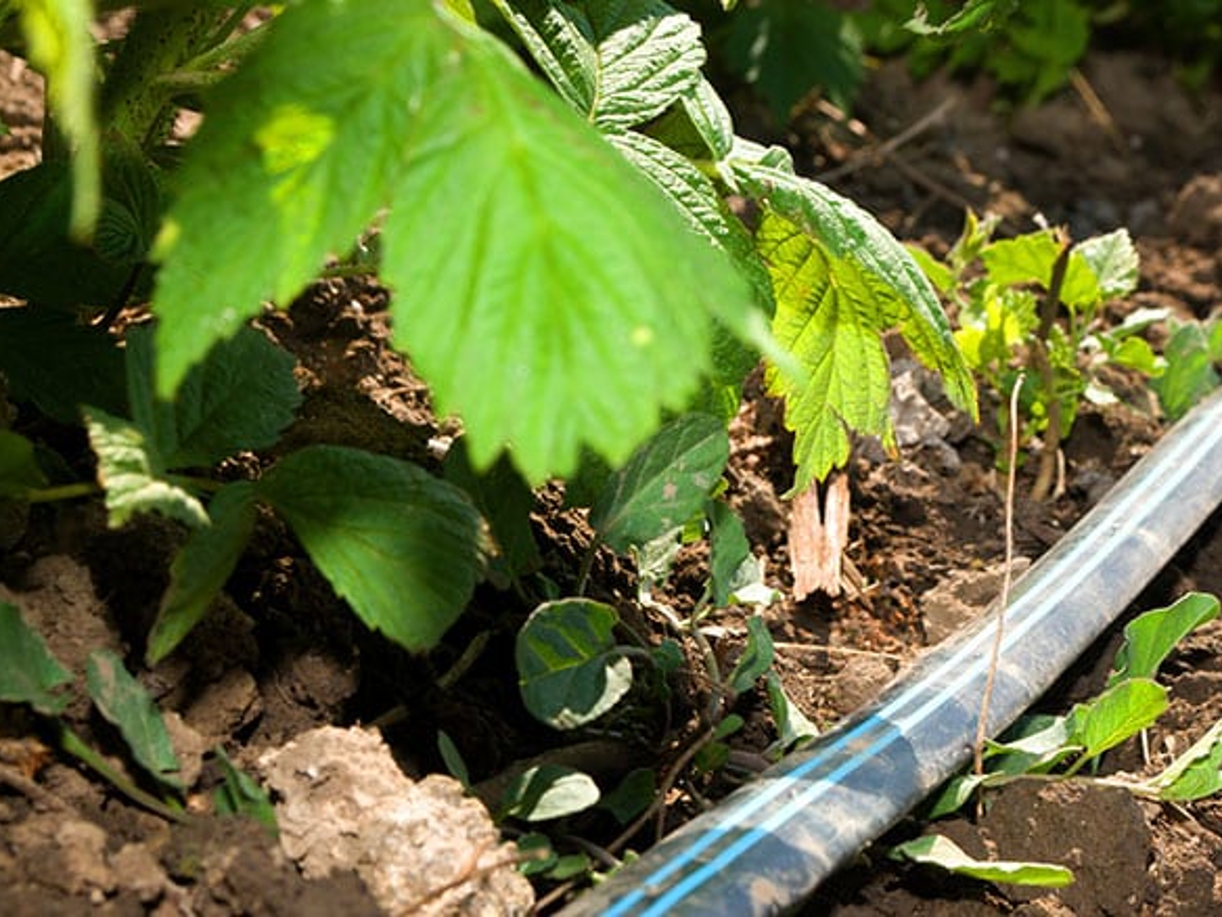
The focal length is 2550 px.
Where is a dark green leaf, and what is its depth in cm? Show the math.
Location: (383, 537)
Edge pixels: (283, 459), (465, 606)
Size in pixels = √((465 − 283)² + (606 − 459)²) = 234 px
Physical size ≈ 5.4 cm
Depth = focal length × physical size ÷ size in pixels = 2550 × 5.4 ÷ 234 = 58.8 cm
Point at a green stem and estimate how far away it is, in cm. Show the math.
Location: (118, 777)
Edge pixels: (61, 735), (183, 821)
Size in pixels = √((183 − 61)² + (821 − 735)²) = 149 px
Physical size ≈ 3.3 cm
Depth = focal length × physical size ÷ size in pixels = 2550 × 3.3 ÷ 149 = 56.5 cm
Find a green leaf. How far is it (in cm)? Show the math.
Location: (840, 315)
Edge pixels: (806, 181), (873, 432)
Size in pixels = √((873 − 806)² + (432 − 181)²) = 260 px
Physical size ≈ 6.9 cm
Depth = focal length × physical size ÷ size in pixels = 2550 × 6.9 ÷ 260 = 67.7 cm
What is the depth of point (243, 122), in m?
0.52
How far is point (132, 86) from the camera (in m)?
0.65
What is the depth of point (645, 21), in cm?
65.7
